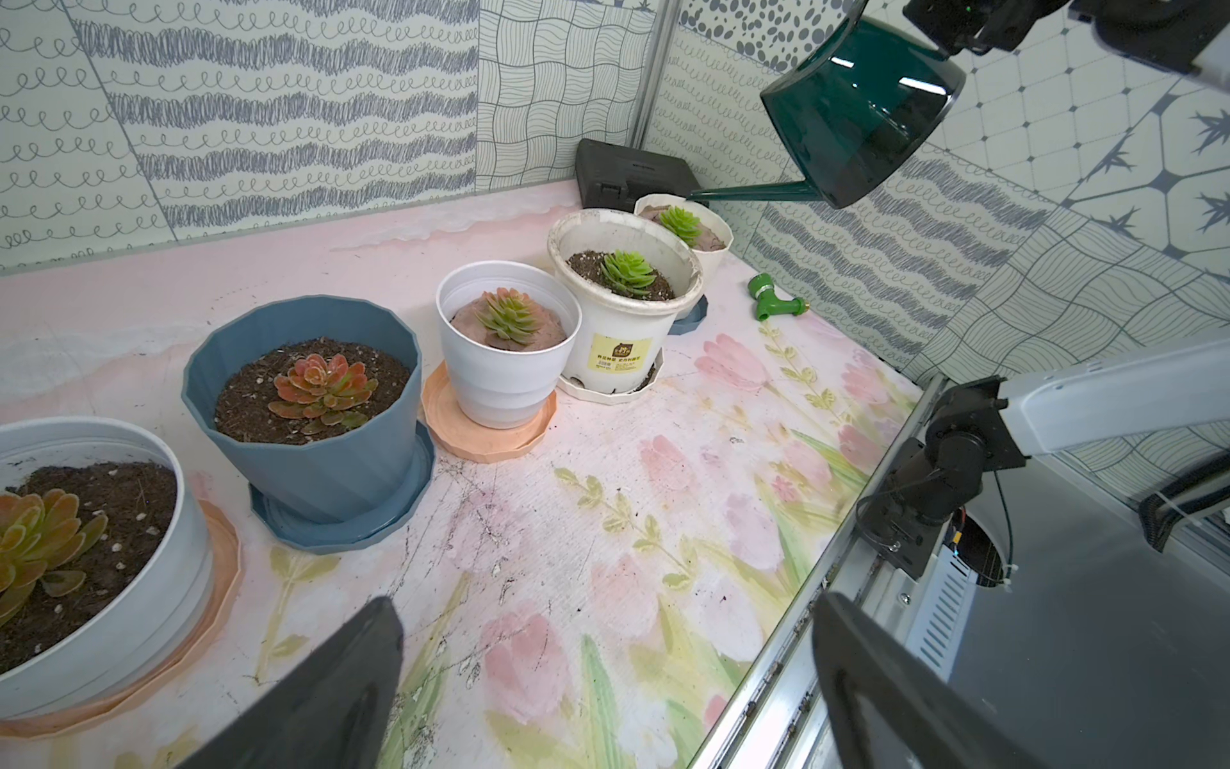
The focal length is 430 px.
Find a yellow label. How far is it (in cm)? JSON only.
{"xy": [617, 356], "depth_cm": 45.8}
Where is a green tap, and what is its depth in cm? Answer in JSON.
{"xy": [770, 305], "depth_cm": 69.7}
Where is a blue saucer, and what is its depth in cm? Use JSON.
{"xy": [318, 537], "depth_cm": 33.1}
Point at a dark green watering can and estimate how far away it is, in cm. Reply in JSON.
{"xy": [865, 100], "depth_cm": 46.3}
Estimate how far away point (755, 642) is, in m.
0.37
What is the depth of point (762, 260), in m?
0.88
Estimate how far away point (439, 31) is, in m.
0.59
